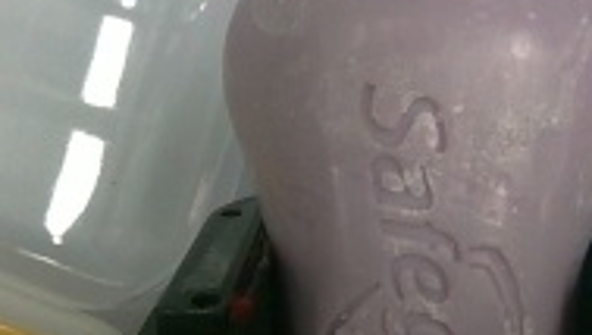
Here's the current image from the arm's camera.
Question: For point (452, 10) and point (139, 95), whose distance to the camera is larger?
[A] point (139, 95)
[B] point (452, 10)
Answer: [A] point (139, 95)

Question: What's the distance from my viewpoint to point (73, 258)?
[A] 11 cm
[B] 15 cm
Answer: [B] 15 cm

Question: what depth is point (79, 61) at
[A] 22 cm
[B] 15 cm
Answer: [B] 15 cm

